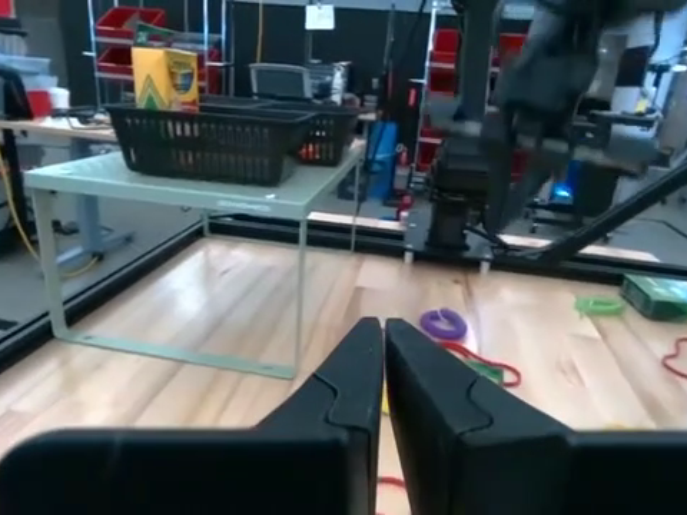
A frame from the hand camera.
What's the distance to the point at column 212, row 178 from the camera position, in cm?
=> The point at column 212, row 178 sits about 37.3 centimeters away.
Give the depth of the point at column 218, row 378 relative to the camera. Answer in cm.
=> The point at column 218, row 378 sits about 38.2 centimeters away.
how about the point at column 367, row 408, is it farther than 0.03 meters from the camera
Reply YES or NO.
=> YES
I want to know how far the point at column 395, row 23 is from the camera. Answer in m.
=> Roughly 3.670 meters.
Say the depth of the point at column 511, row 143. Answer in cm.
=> Approximately 36.9 centimeters.
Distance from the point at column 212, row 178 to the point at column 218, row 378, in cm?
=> Approximately 16.4 centimeters.
